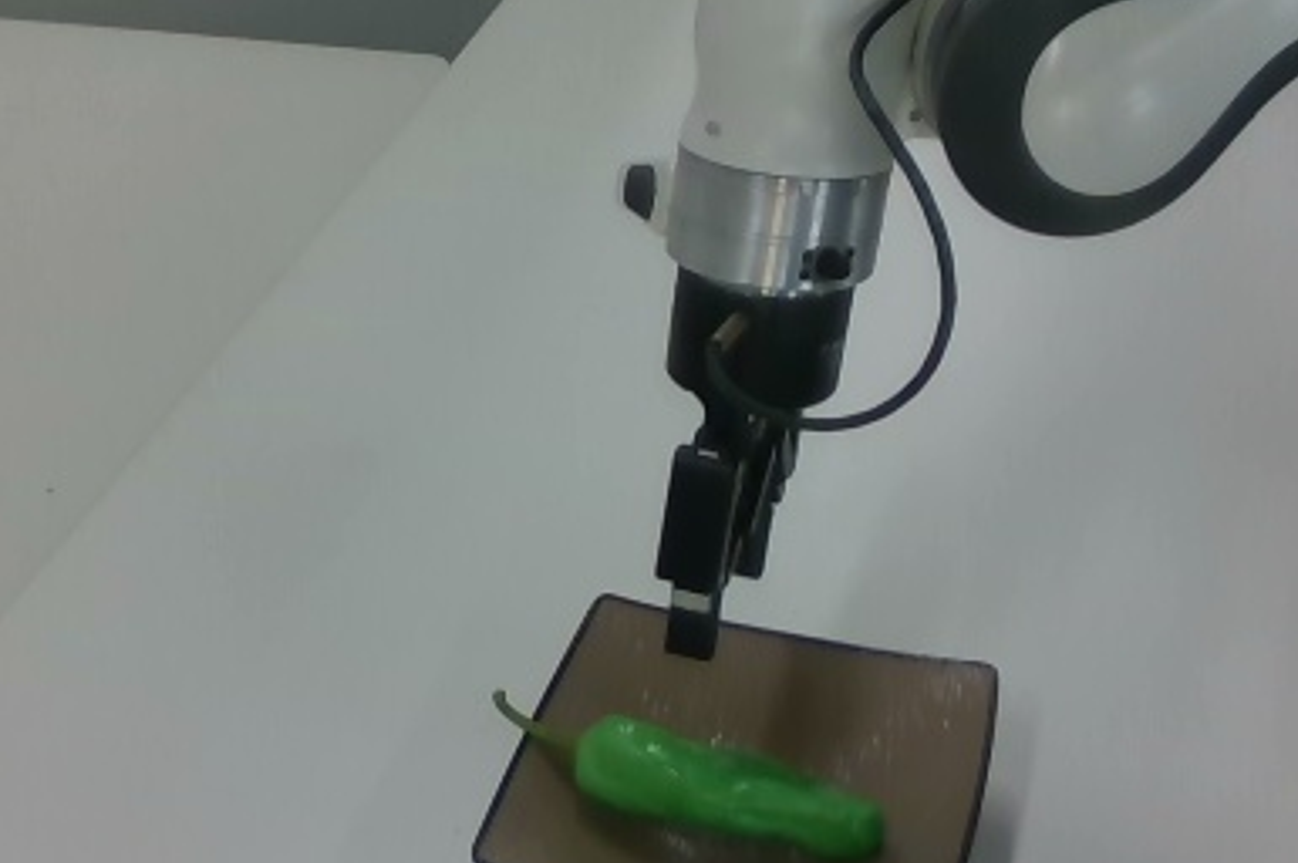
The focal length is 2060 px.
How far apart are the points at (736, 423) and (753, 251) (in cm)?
7.7
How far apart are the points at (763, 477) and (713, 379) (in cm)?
5.1
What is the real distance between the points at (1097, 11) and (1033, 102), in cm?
3.6
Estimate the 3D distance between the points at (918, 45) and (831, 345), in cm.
12.8
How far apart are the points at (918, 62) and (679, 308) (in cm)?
14.1
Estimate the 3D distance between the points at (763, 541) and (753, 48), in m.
0.261
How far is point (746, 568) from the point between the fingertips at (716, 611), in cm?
4.4
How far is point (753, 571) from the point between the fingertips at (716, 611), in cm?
4.4
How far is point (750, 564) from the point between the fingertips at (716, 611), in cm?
4.4
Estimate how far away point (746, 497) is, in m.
0.877
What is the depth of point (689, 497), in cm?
84.6
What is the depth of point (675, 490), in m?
0.847
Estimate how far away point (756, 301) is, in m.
0.881
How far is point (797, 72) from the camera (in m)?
0.789
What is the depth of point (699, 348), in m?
0.858
